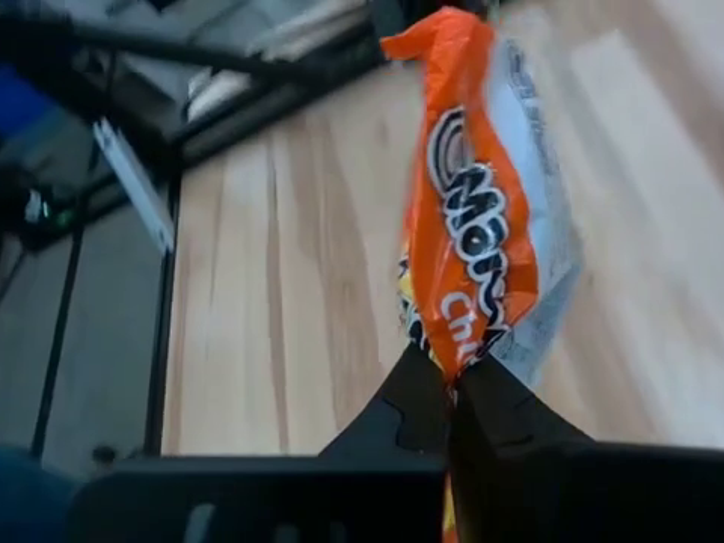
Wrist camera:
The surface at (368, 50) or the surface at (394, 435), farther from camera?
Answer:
surface at (368, 50)
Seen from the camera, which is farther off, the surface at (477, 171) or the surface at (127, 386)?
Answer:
surface at (127, 386)
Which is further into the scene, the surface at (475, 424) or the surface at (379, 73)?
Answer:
surface at (379, 73)
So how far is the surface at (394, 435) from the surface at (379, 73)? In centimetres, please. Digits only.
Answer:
51
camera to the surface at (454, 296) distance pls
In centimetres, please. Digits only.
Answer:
9
